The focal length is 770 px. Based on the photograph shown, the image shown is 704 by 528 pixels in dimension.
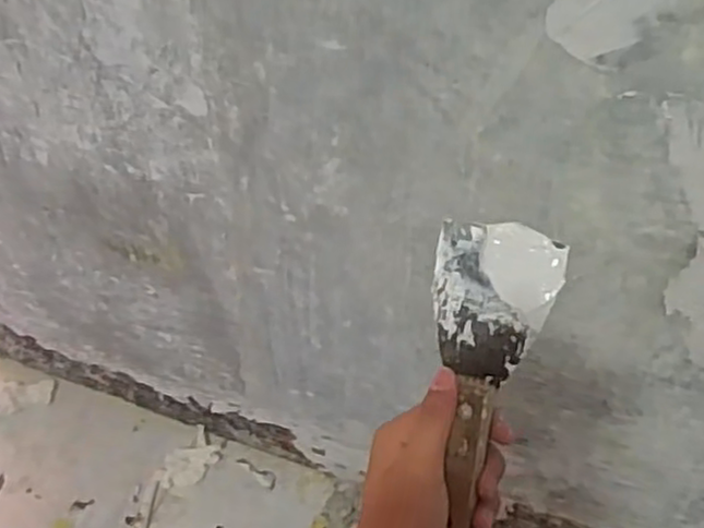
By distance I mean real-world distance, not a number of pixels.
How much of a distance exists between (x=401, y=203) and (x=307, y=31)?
15.8 cm

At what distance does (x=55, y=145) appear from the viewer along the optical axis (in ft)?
2.348

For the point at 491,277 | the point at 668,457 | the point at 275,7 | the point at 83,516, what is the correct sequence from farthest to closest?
1. the point at 83,516
2. the point at 668,457
3. the point at 275,7
4. the point at 491,277

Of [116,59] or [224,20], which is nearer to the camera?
[224,20]

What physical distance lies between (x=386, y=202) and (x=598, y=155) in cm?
17.0

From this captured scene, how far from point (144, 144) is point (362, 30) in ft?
0.820

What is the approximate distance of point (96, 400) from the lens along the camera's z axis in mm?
1059

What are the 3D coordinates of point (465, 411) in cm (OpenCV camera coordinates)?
(6.7, 8.8, 46.6)

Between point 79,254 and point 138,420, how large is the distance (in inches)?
11.60

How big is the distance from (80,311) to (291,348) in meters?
0.299

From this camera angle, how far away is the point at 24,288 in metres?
0.945

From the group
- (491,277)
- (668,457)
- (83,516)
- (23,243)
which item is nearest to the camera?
(491,277)

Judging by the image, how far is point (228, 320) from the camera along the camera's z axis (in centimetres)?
82.4

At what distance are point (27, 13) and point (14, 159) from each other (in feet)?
0.625

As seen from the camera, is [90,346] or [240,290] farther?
[90,346]

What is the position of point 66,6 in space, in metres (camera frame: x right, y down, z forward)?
(-0.221, -0.200, 0.583)

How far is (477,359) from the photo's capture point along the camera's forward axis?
1.550 feet

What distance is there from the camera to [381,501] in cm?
44.6

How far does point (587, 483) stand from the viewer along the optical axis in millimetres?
805

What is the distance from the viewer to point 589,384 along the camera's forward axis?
68.4cm

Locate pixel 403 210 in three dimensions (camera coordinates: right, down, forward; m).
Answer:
(0.041, -0.043, 0.616)

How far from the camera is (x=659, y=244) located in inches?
21.52
